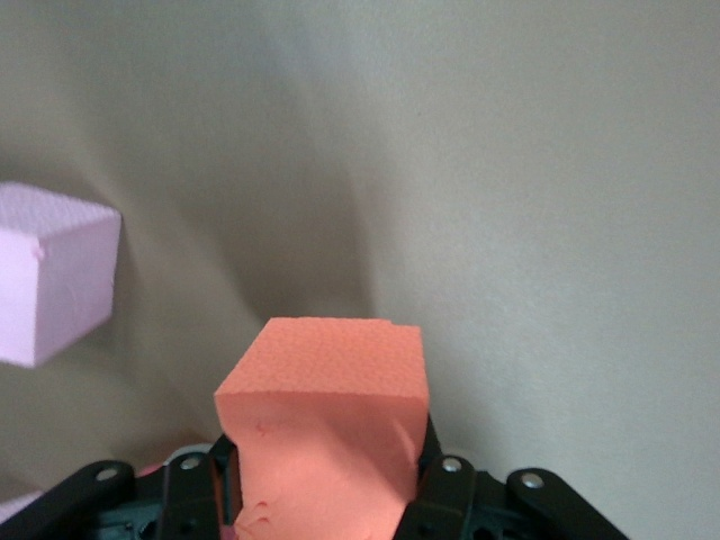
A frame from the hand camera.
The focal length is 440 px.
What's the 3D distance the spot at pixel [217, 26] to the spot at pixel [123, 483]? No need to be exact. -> around 194 mm
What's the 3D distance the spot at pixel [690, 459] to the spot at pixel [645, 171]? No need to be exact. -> around 180 mm
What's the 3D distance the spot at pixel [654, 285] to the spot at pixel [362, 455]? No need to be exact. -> around 198 mm
